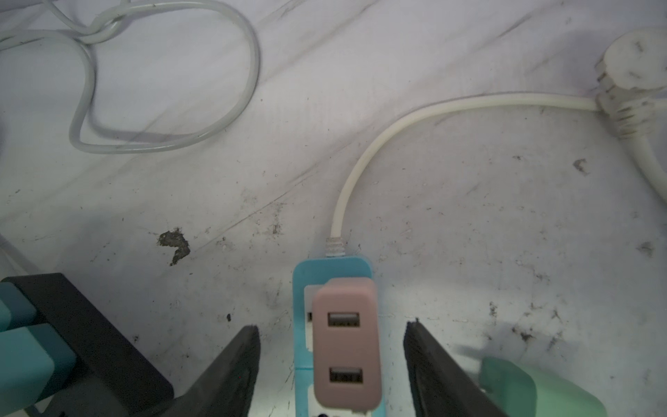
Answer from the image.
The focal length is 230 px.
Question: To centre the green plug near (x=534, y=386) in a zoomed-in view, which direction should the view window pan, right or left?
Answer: Right.

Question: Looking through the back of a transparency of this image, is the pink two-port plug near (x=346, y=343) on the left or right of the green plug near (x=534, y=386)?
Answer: Right.

